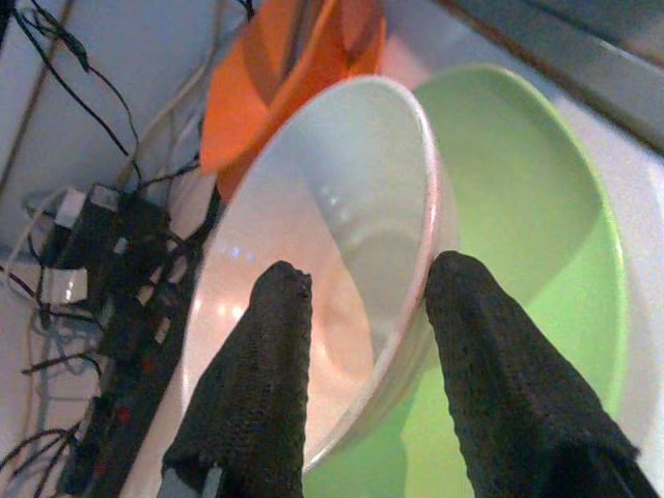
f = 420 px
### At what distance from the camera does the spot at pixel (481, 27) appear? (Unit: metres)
0.227 m.

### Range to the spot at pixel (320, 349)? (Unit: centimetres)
18.9 cm.

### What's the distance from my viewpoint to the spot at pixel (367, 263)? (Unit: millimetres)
185 mm.

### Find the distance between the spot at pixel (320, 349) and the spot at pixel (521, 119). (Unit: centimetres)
12.7 cm.

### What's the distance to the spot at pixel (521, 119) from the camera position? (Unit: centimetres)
16.1 cm.

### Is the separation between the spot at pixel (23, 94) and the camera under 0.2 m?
No.

